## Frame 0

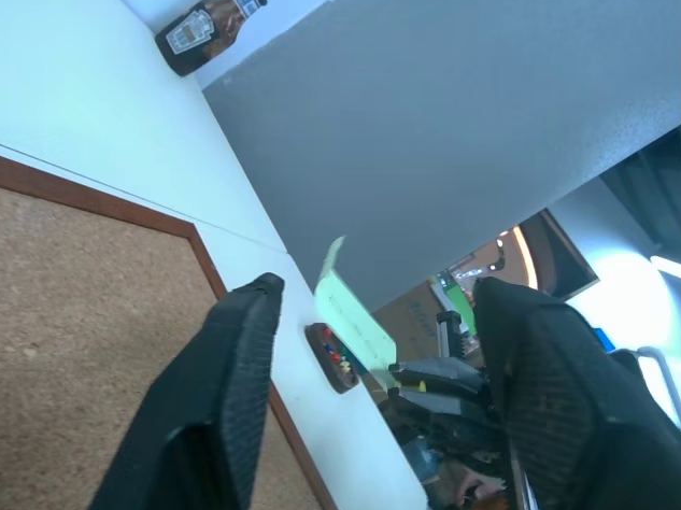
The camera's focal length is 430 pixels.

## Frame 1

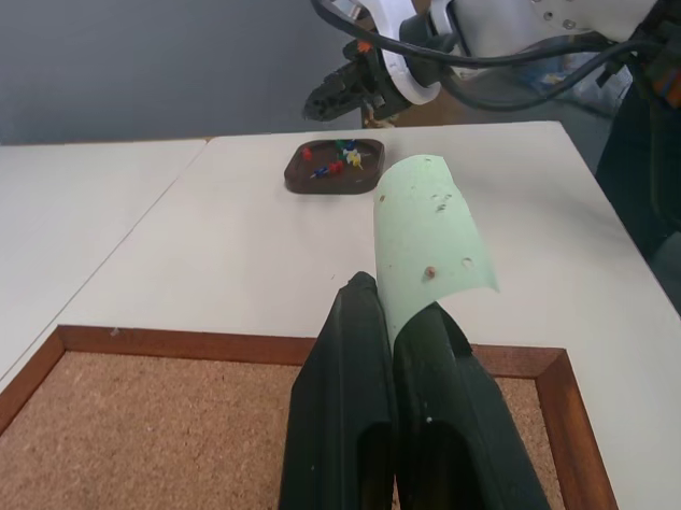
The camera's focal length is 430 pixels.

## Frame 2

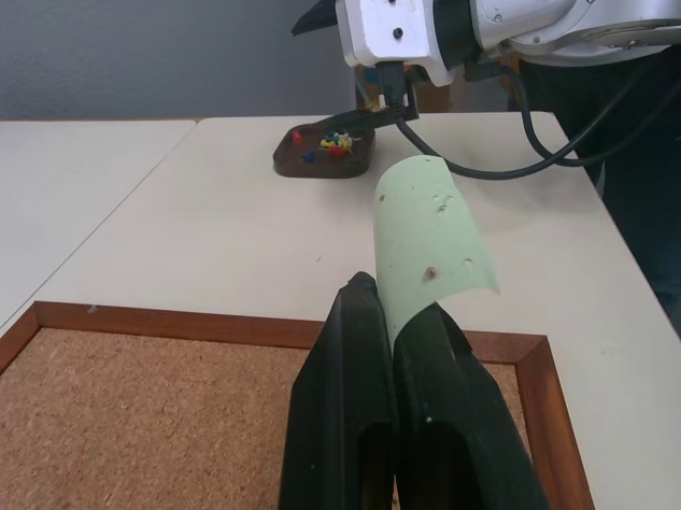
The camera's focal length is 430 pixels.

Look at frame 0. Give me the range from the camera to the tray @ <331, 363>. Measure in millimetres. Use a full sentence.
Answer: Seen from the camera, the tray @ <331, 363> lies at a depth of 508 millimetres.
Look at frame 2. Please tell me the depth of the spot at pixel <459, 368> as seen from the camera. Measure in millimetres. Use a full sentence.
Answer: Along the camera's viewing axis, the spot at pixel <459, 368> is 63 millimetres out.
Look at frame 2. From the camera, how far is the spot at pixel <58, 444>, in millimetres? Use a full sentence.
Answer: The spot at pixel <58, 444> appears at a camera distance of 197 millimetres.
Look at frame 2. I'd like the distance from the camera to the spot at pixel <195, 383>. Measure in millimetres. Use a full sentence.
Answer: Seen from the camera, the spot at pixel <195, 383> lies at a depth of 218 millimetres.
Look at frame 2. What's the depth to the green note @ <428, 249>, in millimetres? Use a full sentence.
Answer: Measured from the camera, the green note @ <428, 249> is 75 millimetres away.
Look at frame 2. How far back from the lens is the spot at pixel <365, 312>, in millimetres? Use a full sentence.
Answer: From where the picture was taken, the spot at pixel <365, 312> is about 72 millimetres away.
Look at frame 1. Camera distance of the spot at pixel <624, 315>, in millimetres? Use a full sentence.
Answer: The distance between the lens and the spot at pixel <624, 315> is 252 millimetres.
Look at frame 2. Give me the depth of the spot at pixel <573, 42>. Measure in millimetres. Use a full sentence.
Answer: Relative to the camera, the spot at pixel <573, 42> sits at a depth of 245 millimetres.
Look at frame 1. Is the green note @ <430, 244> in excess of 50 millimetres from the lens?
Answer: Yes
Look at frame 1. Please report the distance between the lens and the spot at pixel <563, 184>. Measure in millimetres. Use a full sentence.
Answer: The spot at pixel <563, 184> appears at a camera distance of 367 millimetres.
